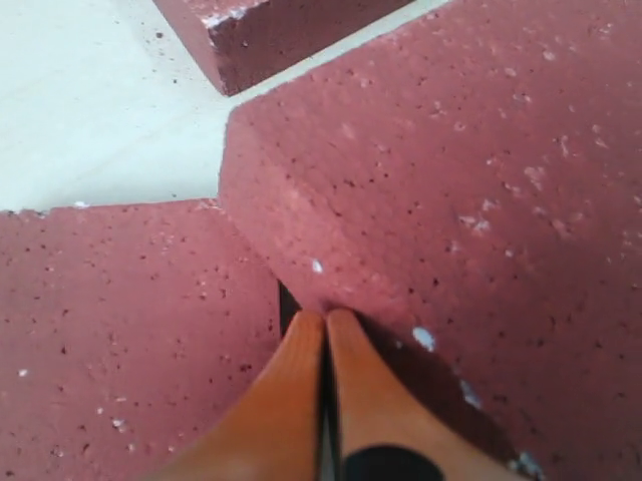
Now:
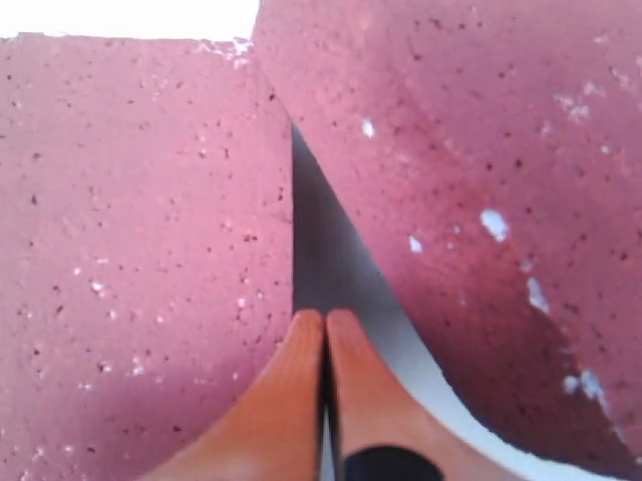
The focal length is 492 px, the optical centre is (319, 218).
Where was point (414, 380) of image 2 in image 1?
hidden
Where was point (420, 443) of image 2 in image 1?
on the gripper
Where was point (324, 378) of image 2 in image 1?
on the gripper
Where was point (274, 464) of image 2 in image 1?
on the gripper
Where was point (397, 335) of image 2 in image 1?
hidden
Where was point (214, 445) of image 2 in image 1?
on the gripper
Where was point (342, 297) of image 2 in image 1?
hidden
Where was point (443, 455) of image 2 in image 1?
on the gripper
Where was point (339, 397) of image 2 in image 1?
on the gripper
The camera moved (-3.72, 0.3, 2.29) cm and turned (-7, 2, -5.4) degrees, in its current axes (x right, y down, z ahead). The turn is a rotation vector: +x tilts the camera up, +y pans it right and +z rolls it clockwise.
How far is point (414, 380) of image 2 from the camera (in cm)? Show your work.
In image 1: hidden, so can't triangulate
Estimated depth ≈ 17.5 cm
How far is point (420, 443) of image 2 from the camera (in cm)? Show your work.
In image 1: it moves with the camera, so can't triangulate
Estimated depth ≈ 6.5 cm
